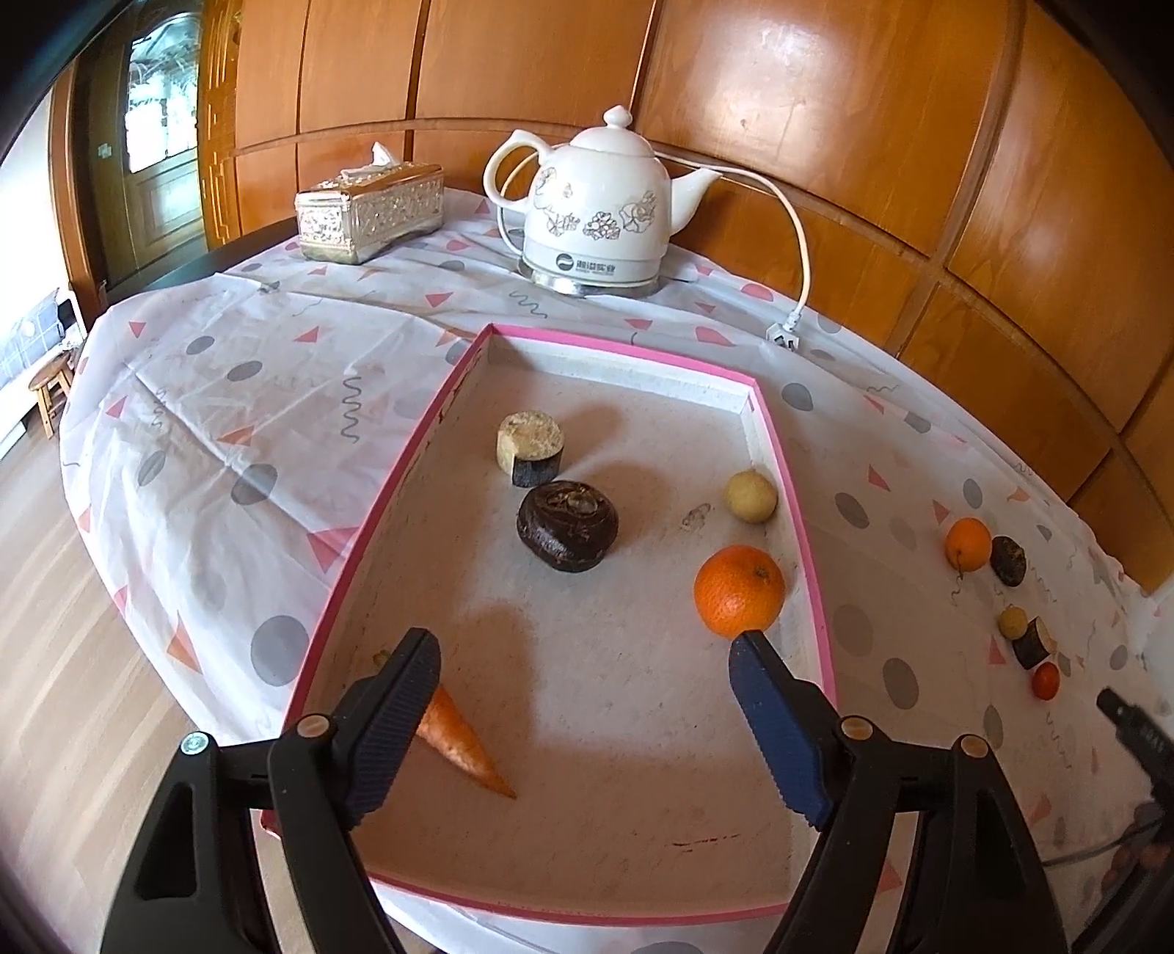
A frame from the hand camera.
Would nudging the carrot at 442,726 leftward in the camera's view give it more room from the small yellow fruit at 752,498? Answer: yes
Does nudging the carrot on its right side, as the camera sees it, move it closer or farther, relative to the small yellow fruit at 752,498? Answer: farther
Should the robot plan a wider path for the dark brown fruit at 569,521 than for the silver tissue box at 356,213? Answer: no
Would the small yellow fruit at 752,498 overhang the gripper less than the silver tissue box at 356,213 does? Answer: yes
